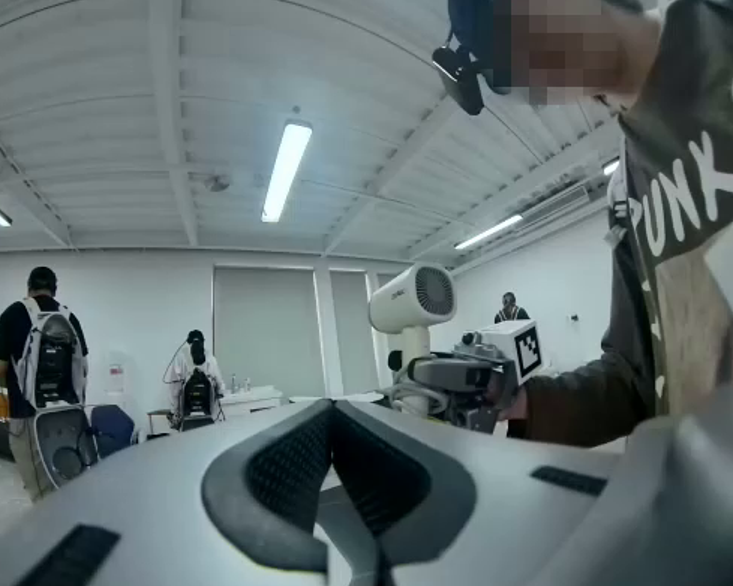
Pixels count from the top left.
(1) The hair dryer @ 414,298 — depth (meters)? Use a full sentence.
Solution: The depth of the hair dryer @ 414,298 is 0.233 m.
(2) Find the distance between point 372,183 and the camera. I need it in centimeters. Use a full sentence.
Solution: Measured from the camera, point 372,183 is 229.6 cm away.
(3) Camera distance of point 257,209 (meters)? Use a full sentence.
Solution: Point 257,209 has a depth from the camera of 2.361 m.
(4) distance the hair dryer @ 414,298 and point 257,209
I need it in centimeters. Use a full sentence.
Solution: Going straight from the hair dryer @ 414,298 to point 257,209 covers 269.5 cm.
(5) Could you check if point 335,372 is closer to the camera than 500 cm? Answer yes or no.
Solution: Yes.
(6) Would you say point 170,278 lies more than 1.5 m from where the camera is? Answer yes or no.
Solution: Yes.
